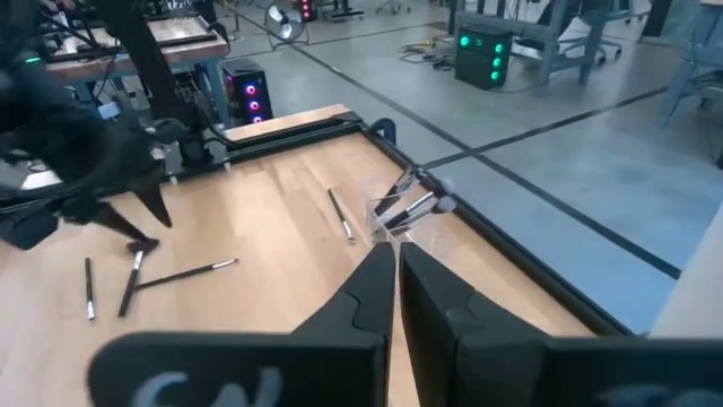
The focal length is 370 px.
Measured from the camera, the closer of the surface at <463, 190> and the surface at <191, 109> is the surface at <191, 109>.
The range from the camera to the surface at <247, 206> is 63 centimetres.
The z-distance from the camera to the surface at <203, 51> is 158 centimetres.
As far as I can tell, the surface at <440, 285> is 7 centimetres from the camera.
The vector from the surface at <203, 51> to the surface at <260, 76> has a length of 86 centimetres.
The estimated depth of the surface at <260, 76> from the camera is 243 centimetres.
As far as I can tell, the surface at <678, 93> is 254 centimetres from the camera.
Measured point to point, the surface at <247, 206> and the surface at <678, 93> are 319 centimetres apart.
